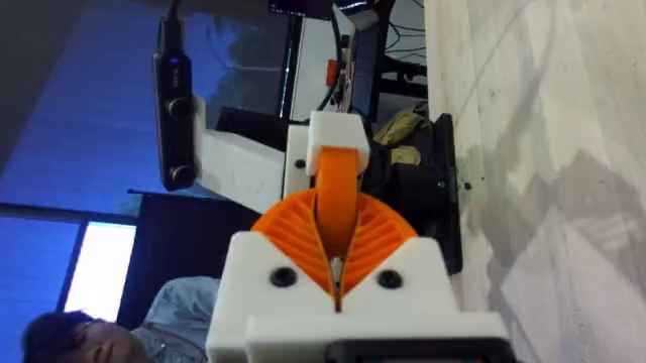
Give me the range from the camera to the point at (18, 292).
198 centimeters

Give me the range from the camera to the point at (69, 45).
243 centimeters

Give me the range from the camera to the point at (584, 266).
24 centimeters

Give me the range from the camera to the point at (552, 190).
28 centimeters

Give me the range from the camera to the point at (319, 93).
254 centimeters

